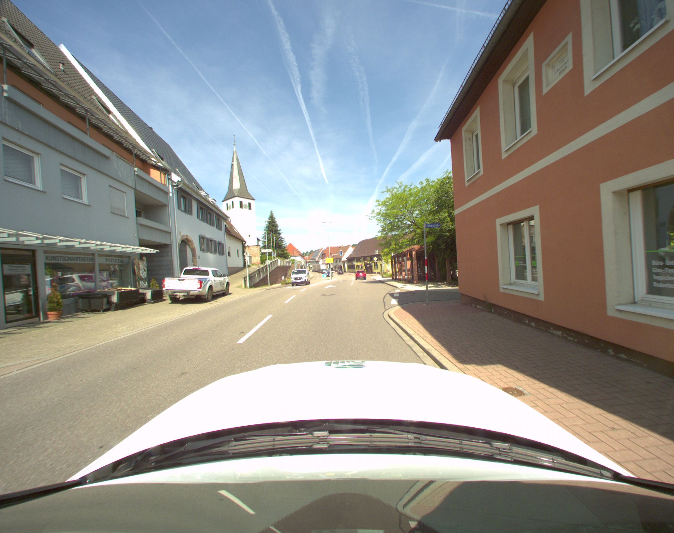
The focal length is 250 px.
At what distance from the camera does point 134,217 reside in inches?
529

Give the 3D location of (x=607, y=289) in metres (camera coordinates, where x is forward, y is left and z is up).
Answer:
(3.83, -4.02, -0.37)

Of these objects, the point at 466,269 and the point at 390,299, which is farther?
the point at 390,299

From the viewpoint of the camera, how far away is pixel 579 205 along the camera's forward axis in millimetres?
3891

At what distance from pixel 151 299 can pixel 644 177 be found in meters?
15.9

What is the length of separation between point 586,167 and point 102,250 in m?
15.6

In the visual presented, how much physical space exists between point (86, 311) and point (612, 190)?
49.8 ft

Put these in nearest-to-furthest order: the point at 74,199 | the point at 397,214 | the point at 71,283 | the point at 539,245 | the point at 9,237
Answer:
the point at 539,245, the point at 9,237, the point at 74,199, the point at 71,283, the point at 397,214

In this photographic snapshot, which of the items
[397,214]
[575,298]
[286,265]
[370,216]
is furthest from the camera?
[286,265]

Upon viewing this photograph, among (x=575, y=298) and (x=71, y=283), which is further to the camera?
(x=71, y=283)

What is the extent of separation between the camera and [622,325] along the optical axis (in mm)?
3174

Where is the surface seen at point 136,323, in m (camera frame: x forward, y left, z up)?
(7.92, 6.43, -1.82)

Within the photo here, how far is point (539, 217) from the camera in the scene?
14.9ft

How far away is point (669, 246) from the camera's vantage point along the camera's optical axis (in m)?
2.86

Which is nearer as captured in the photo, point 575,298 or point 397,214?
point 575,298

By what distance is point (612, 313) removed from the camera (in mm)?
3294

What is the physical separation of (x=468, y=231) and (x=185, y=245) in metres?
21.1

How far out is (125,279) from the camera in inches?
515

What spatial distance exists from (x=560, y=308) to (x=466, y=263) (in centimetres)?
395

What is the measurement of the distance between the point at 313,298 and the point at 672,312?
10563mm

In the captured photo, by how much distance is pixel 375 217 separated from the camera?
972 inches

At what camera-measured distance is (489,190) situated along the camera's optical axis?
20.6 feet

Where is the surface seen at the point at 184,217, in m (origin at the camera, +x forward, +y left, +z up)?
(19.49, 12.14, 3.63)
